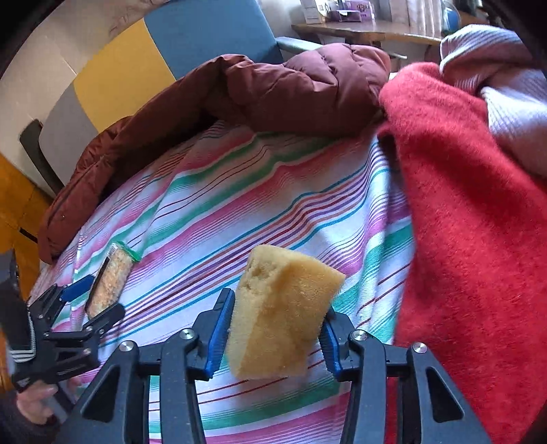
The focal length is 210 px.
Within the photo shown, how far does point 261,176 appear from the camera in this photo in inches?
7.48

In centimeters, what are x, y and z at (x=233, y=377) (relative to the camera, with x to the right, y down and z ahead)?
(-2.8, 9.7, 12.3)

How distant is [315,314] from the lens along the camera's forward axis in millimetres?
86

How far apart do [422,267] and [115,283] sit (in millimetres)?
260

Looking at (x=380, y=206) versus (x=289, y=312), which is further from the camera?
(x=380, y=206)

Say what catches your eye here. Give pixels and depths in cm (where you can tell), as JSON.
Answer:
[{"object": "yellow sponge", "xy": [280, 314], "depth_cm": 8.8}, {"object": "red blanket", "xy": [461, 212]}, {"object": "lilac striped cloth", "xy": [505, 85]}, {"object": "cracker pack", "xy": [111, 281], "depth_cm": 17.3}]

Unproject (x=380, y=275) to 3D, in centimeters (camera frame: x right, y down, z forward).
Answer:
(6.8, 2.3, 12.0)

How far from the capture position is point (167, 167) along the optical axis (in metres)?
0.245

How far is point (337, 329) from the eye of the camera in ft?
0.267

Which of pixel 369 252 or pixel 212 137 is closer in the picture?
pixel 369 252

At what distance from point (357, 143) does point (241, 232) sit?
13.3cm

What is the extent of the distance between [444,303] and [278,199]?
0.469 feet

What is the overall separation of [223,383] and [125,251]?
16.5 centimetres

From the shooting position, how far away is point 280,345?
0.283 feet

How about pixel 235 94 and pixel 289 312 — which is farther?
pixel 235 94

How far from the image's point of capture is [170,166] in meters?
0.244

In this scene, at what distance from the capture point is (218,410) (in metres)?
0.112

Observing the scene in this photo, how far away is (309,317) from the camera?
0.283ft
